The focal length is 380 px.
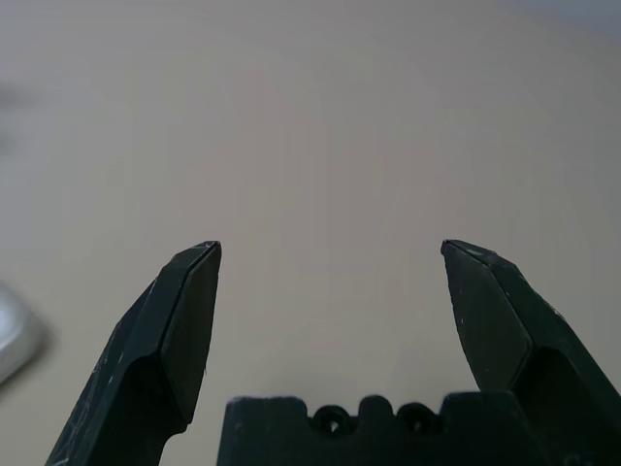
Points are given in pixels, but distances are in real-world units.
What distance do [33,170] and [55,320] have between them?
14.6cm

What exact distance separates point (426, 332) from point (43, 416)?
0.222m

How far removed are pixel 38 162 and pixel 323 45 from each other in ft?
1.271

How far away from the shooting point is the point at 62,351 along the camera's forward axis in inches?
8.52

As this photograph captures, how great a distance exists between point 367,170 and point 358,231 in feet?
0.258

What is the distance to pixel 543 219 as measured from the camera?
1.102ft

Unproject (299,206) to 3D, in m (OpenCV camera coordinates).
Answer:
(-0.005, -0.021, 0.313)

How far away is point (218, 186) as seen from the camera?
0.318 m

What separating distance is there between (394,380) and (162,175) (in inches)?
9.35

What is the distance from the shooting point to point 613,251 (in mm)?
319

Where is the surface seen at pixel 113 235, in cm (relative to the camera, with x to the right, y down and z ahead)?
(-13.8, 0.3, 27.5)

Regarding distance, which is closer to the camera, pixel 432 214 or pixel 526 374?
pixel 526 374

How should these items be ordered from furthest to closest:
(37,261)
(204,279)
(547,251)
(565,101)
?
(565,101) → (547,251) → (37,261) → (204,279)

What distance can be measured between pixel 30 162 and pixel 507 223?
403mm

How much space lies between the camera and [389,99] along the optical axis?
1.474 feet

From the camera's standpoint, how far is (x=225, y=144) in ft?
1.167

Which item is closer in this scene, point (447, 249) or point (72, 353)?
point (447, 249)

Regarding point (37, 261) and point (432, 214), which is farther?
point (432, 214)

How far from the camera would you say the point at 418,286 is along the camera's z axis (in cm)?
27.2

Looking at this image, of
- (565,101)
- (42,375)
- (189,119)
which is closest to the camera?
(42,375)

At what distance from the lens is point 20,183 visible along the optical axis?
0.967 ft

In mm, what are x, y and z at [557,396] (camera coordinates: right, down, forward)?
(49, 32, 74)

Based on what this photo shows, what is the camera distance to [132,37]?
0.483m
